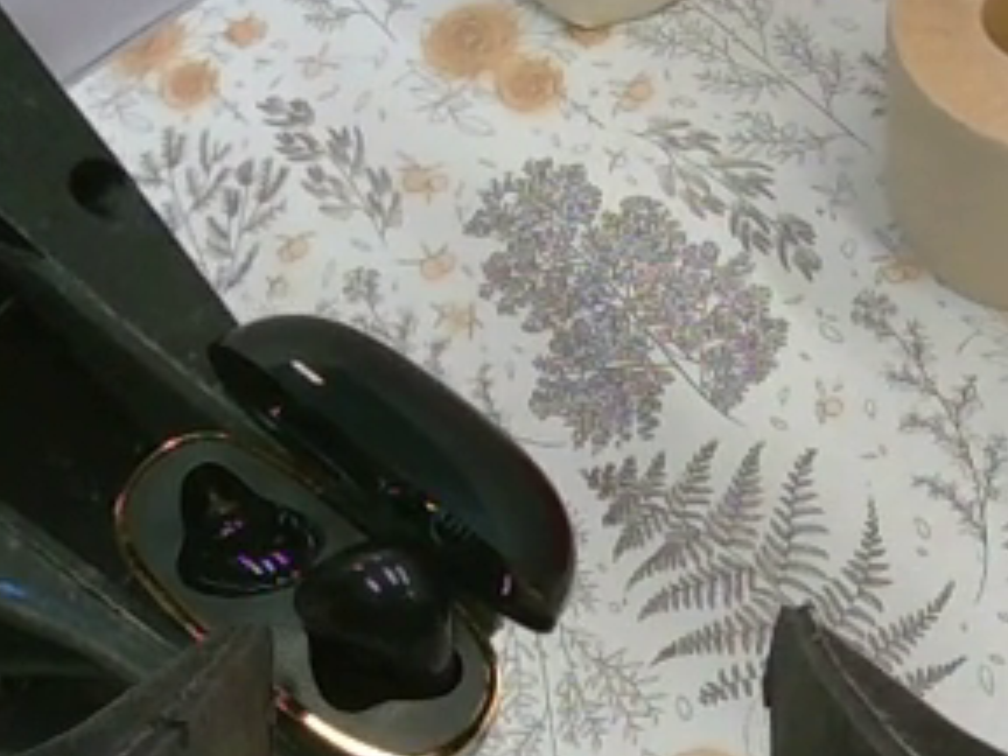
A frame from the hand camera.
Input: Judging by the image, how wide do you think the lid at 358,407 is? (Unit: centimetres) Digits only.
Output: 1.6
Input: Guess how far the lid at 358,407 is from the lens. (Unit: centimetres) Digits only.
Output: 15.8
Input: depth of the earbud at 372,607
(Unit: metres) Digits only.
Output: 0.154
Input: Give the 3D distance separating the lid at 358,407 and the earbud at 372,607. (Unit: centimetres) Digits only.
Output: 2.3
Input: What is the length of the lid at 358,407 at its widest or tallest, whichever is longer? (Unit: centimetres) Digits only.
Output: 4.8
